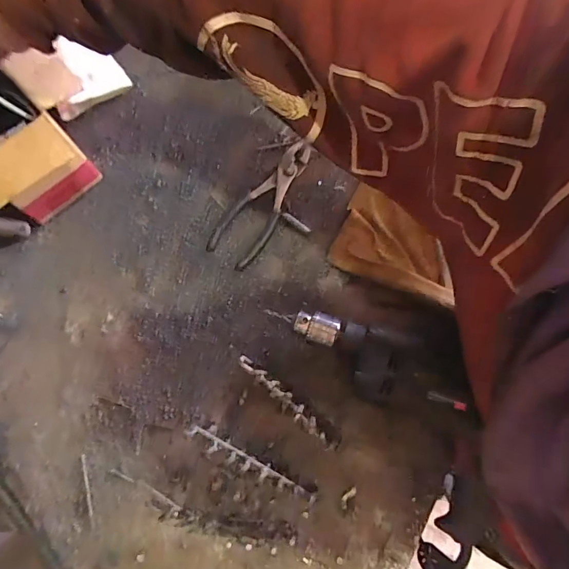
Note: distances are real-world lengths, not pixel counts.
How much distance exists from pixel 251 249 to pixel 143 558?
38.4cm

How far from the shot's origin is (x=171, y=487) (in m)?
0.47

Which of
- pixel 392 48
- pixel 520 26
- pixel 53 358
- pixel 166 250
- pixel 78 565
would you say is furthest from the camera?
pixel 166 250

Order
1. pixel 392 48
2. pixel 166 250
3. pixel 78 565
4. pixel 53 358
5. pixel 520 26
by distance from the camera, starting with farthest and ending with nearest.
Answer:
pixel 166 250 > pixel 53 358 > pixel 78 565 > pixel 392 48 > pixel 520 26

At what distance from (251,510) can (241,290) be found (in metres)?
0.26

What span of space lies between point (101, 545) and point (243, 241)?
15.58 inches

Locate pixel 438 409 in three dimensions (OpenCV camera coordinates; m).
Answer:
(0.165, 0.133, 0.436)

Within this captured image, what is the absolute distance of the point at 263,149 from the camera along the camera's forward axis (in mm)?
571

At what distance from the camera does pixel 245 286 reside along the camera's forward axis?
0.55m

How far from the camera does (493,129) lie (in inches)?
9.55

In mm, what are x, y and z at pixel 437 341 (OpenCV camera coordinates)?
(181, 68, 482)

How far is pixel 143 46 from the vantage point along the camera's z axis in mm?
352

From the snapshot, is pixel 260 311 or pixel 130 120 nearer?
pixel 260 311

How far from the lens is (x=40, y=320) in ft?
1.71

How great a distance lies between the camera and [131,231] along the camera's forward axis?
0.57m

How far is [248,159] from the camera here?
573 mm

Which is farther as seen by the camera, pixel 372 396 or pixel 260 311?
pixel 260 311

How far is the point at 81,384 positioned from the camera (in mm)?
504

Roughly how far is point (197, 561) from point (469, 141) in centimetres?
48.8

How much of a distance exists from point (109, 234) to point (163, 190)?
0.10 meters

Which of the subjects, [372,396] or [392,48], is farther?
[372,396]

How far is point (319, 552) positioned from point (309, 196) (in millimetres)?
437

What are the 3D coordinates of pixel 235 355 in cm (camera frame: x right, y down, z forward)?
(-6.1, 9.0, 51.5)
